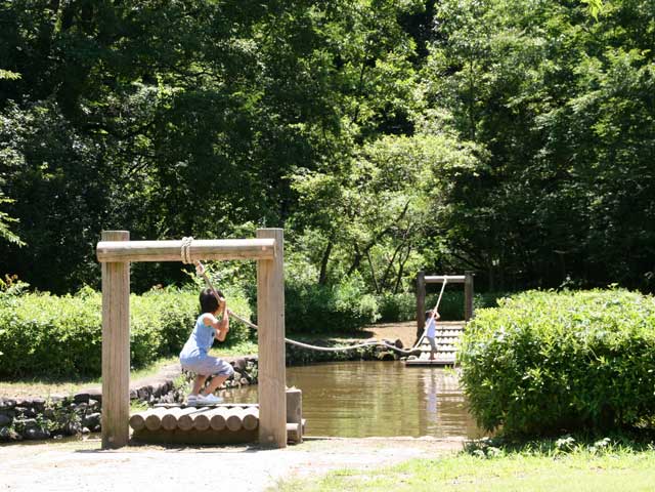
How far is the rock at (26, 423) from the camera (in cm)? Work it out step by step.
Edge pixels: (13, 423), (36, 421)
Physical span ~ 30.7 cm
Span in the image = sqrt((36 - 13)**2 + (423 - 421)**2) = 23 px
Focal length ~ 900 px
Depth = focal length * physical span / span in the image = 900 * 30.7 / 23 = 1201.3 cm
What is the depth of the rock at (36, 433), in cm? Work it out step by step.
Edge pixels: (23, 433), (49, 433)
Physical span ~ 35.8 cm
Span in the image = 49 - 23 = 26 px
Depth = focal length * physical span / span in the image = 900 * 35.8 / 26 = 1239.2 cm
